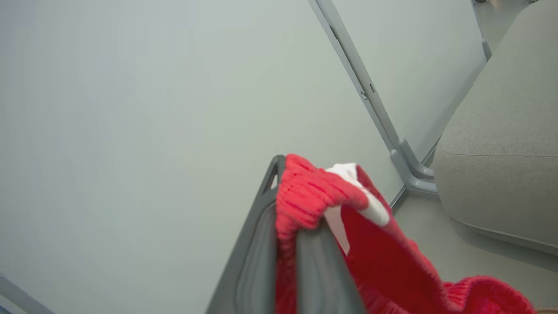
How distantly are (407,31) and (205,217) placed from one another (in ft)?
2.941

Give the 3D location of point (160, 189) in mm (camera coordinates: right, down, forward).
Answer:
(-239, 80, 433)

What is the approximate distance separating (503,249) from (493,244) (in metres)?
0.024

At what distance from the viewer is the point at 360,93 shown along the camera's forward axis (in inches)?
27.11

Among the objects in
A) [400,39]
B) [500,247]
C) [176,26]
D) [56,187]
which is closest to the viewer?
[56,187]

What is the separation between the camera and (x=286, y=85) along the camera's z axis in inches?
22.18

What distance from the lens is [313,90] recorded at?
0.603 metres

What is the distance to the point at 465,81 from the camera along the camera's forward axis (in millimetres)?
916

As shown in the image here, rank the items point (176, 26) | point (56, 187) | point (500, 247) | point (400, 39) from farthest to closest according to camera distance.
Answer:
1. point (400, 39)
2. point (500, 247)
3. point (176, 26)
4. point (56, 187)

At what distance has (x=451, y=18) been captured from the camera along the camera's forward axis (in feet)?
2.800

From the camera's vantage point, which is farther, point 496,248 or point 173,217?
point 496,248

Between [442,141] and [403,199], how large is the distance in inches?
15.05

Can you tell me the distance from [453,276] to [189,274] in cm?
66.0

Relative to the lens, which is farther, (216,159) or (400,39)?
(400,39)

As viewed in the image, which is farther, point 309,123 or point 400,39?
point 400,39

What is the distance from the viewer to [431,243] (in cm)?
63.7

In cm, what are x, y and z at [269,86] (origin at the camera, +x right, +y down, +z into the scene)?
(-2.2, -16.2, 54.1)

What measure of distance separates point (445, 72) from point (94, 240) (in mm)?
1229

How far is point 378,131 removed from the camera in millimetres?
728

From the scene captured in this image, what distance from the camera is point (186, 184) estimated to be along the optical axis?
0.457m

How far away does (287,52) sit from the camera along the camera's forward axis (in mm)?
562

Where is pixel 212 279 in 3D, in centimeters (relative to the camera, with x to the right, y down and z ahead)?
(-15.0, 30.2, 48.9)

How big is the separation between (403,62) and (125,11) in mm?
823
